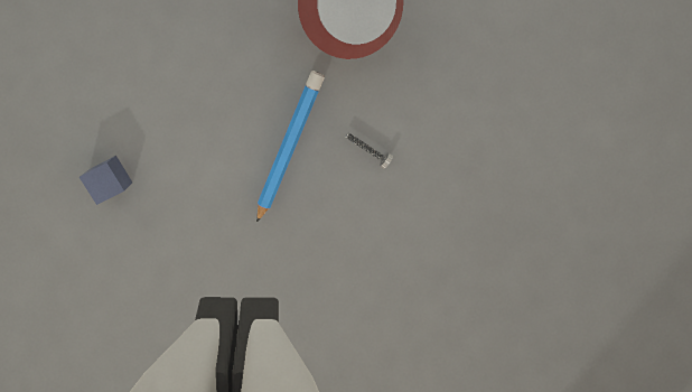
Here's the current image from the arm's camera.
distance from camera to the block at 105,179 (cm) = 33.9
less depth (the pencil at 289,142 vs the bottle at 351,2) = bottle
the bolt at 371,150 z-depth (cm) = 35.8
